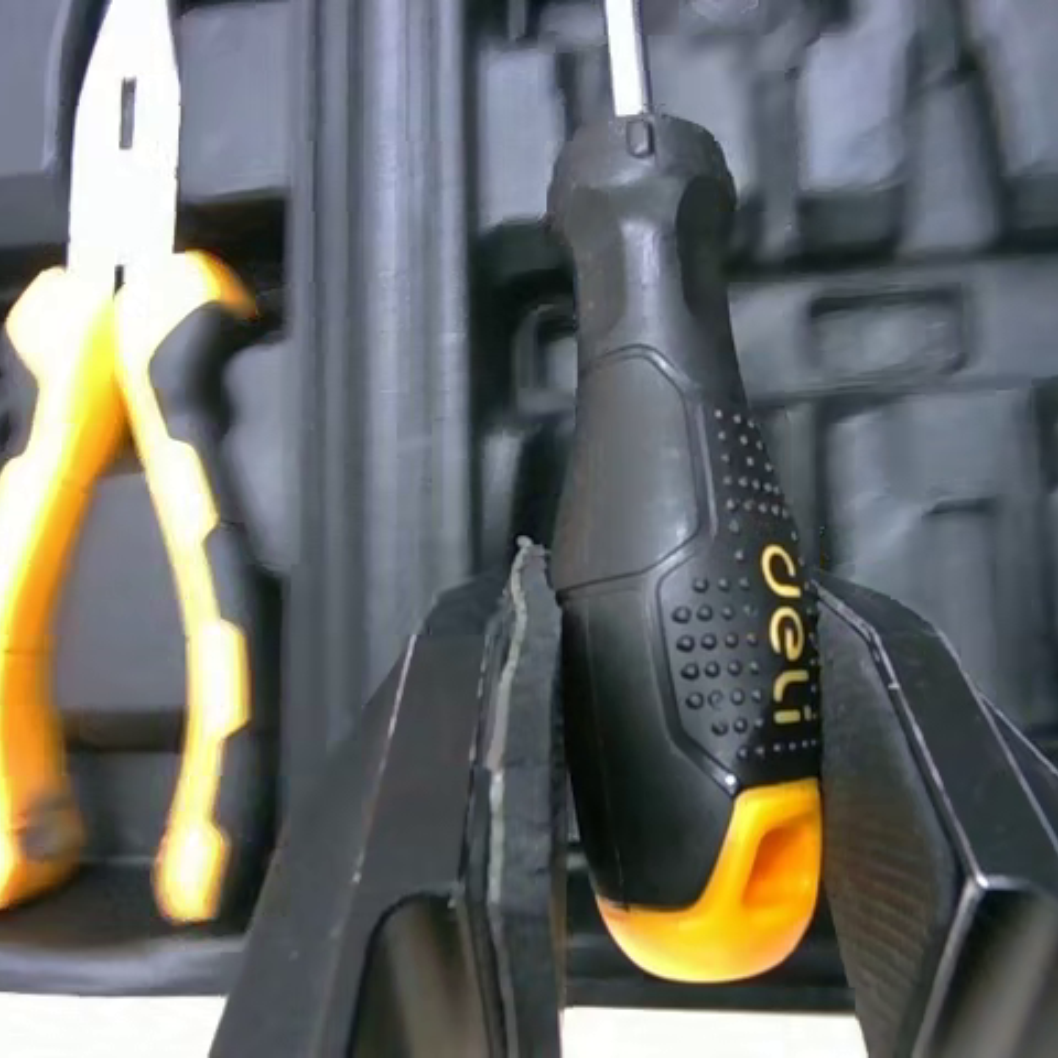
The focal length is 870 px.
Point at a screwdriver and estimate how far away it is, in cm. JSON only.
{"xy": [691, 662], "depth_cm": 8.0}
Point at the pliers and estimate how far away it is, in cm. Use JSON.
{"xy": [117, 342], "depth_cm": 13.0}
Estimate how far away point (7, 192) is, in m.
0.135
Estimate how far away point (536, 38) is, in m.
0.131
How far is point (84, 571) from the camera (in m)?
0.132
